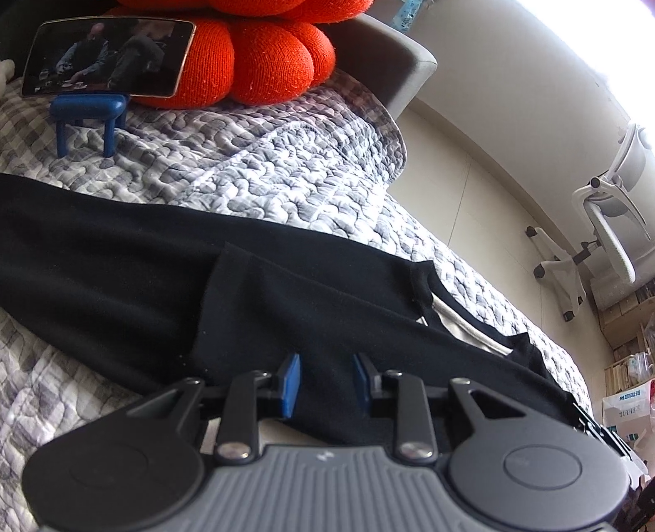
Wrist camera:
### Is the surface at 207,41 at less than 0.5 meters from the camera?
yes

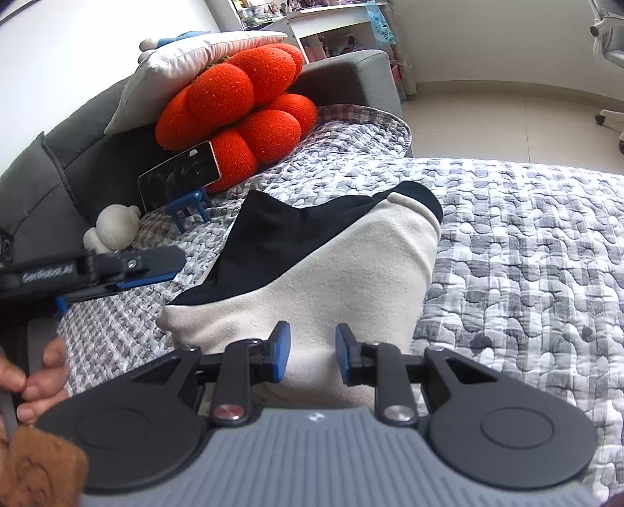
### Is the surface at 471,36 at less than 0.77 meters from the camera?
no

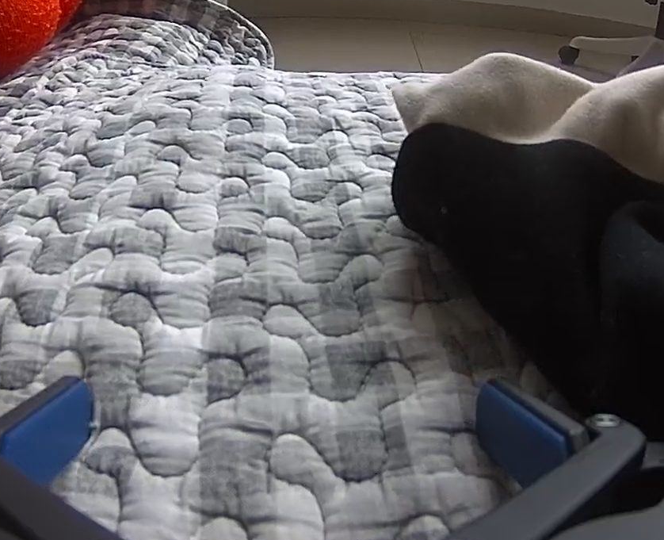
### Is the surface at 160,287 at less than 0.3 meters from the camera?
yes

